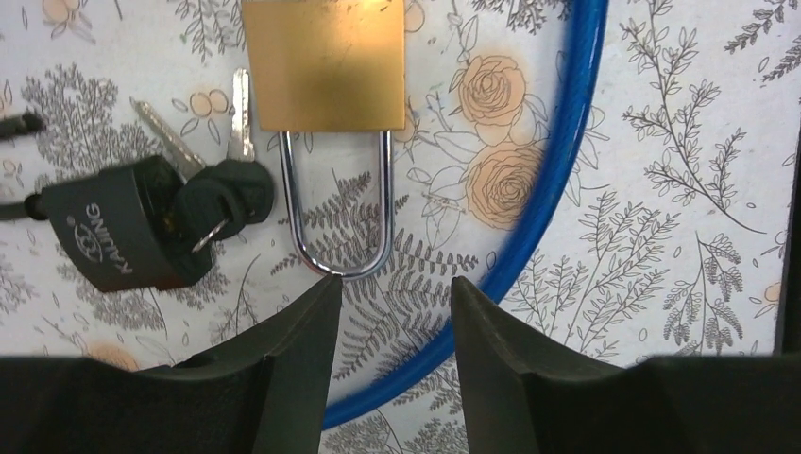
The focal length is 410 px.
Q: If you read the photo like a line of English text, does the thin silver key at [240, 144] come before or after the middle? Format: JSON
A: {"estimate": "before"}
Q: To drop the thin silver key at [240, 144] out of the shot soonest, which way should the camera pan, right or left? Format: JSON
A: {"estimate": "right"}
